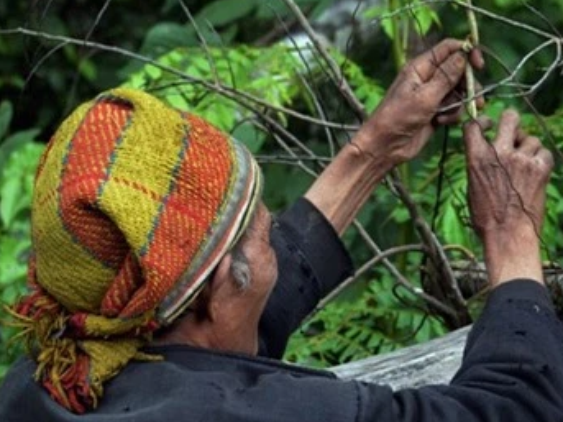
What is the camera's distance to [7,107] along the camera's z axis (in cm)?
500

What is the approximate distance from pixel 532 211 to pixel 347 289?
1590 mm

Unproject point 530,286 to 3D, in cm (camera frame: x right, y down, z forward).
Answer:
(35, 11, 231)

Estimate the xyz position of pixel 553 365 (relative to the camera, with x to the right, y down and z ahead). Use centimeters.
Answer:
(37, 21, 221)

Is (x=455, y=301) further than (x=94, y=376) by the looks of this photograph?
Yes

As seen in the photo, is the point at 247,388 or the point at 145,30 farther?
the point at 145,30

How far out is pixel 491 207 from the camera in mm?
2390

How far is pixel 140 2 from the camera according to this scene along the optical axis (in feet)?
22.6

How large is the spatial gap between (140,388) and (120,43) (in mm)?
4740

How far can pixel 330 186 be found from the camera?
2656 millimetres

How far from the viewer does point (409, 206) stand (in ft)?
9.17

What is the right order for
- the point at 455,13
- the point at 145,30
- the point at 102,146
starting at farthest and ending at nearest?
the point at 145,30 > the point at 455,13 > the point at 102,146

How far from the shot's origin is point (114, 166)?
6.79ft

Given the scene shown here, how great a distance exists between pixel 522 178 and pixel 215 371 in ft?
1.84

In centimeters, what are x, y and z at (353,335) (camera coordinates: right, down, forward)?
(15, 25, 335)

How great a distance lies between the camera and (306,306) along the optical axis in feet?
8.66

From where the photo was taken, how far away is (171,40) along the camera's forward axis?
473 cm

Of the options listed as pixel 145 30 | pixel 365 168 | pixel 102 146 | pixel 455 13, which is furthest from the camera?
pixel 145 30

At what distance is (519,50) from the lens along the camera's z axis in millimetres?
4990

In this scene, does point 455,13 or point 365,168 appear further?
point 455,13

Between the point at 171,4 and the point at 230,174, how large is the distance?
149 inches

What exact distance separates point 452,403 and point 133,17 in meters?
4.82

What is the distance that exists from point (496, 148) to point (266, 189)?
2.07 m
